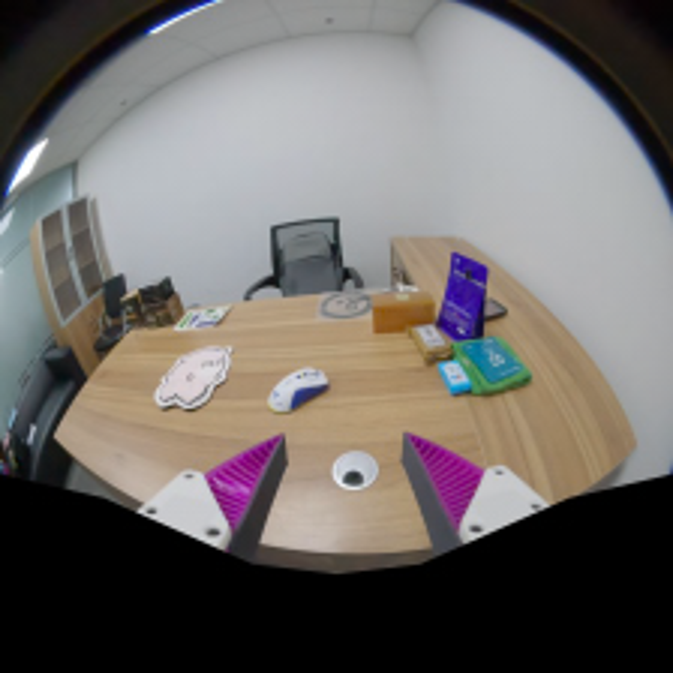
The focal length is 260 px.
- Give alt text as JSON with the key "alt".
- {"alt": "Wide-angle view of a wooden office desk with a mouse, mats and small packages, seen from above a two-fingered gripper."}
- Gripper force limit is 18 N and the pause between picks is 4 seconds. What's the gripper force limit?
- The gripper force limit is 18 N.
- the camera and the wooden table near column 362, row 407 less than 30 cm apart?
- no
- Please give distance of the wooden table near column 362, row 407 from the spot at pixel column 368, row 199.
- 158.4 cm
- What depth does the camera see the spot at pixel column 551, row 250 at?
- 60.3 cm
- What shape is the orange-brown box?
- The orange-brown box is rectangular.
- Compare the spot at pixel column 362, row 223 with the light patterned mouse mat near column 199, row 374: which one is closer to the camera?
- the light patterned mouse mat near column 199, row 374
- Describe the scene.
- A gripper with two magenta-ribbed fingers faces a light wooden desk in an office. On the desk are a white and blue computer mouse, some flat mats, an orange-brown box and several colourful packages. A black mesh-backed chair stands behind the desk against plain white walls.
